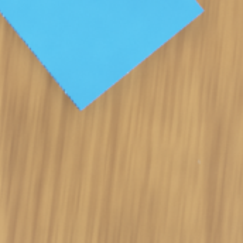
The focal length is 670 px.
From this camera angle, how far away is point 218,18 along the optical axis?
453 mm

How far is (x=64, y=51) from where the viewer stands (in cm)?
42.9

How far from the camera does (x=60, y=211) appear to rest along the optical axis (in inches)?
16.82

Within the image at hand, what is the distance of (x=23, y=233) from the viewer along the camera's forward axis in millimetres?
423

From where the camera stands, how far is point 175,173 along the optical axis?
17.37 inches
